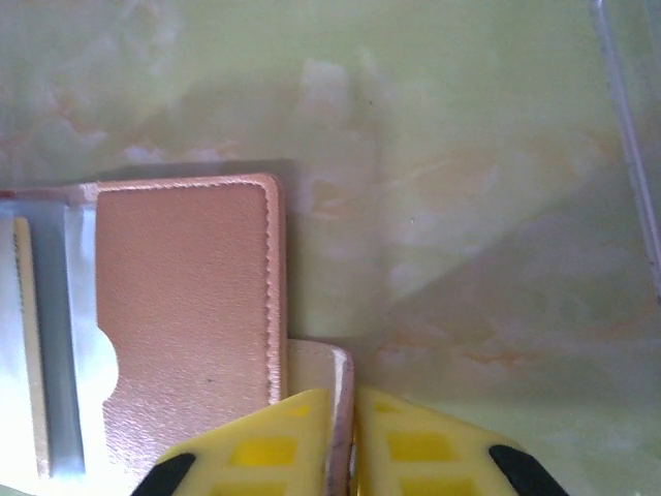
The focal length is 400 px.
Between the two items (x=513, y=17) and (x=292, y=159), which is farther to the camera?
(x=292, y=159)

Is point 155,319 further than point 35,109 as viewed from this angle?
No

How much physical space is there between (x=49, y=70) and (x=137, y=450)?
0.12 metres

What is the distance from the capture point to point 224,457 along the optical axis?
64 mm

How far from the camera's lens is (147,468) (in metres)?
0.11

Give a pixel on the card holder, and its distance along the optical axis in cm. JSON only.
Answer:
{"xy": [185, 299], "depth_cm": 10.5}

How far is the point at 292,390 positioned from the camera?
10.1 centimetres

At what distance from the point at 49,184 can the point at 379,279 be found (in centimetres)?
11.7

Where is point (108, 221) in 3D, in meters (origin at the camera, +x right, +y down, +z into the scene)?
(-0.062, -0.007, 0.110)

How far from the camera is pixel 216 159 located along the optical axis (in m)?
0.11

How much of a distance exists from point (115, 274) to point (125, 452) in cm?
5.2

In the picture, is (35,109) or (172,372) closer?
(172,372)

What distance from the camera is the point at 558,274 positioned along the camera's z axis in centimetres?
8.1

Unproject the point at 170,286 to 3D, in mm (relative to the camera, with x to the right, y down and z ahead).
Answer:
(-43, 10, 106)

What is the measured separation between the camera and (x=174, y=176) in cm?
11.5

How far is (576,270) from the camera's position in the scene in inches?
3.13

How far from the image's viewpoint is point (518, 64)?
0.266 feet

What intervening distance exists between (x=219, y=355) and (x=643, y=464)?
9.4 cm
